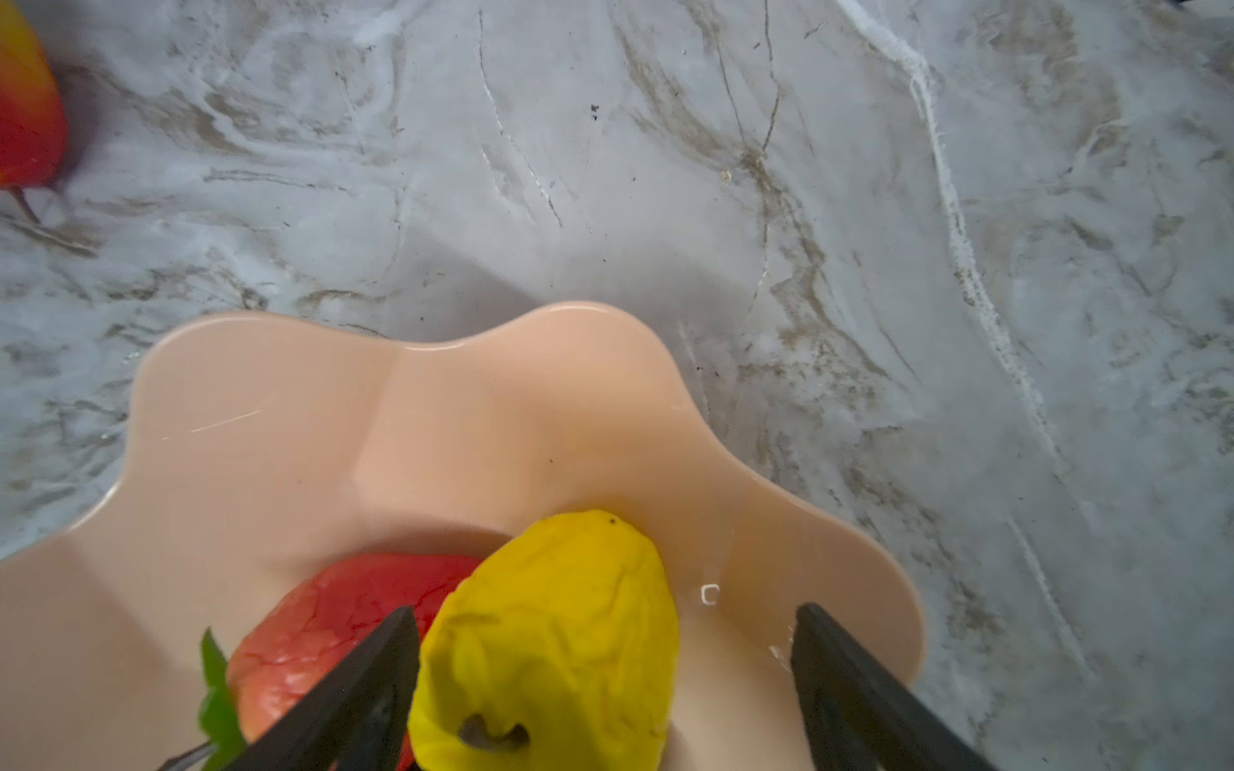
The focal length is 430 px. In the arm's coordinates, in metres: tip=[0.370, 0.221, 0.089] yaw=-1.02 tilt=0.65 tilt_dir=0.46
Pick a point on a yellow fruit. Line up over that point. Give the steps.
Yellow fruit: at (550, 640)
Going straight down, the gripper lands at: (603, 625)
Error right in the picture ≈ -0.010 m
Error up in the picture ≈ -0.002 m
Picture right, in the arm's axes = (cos(yaw), sin(yaw)) = (cos(-1.02), sin(-1.02)) = (0.523, -0.852)
Picture up, in the arm's axes = (-sin(yaw), cos(yaw)) = (0.852, 0.523)
Move = error right × picture right + error up × picture up = -0.010 × (0.523, -0.852) + (-0.002) × (0.852, 0.523) = (-0.007, 0.007) m
Target = tip + move = (0.370, 0.221) + (-0.007, 0.007) = (0.363, 0.228) m
Distance to move = √((-0.007)² + 0.007²) = 0.010 m
Lined up already (within 0.02 m)? 0.010 < 0.02, so yes
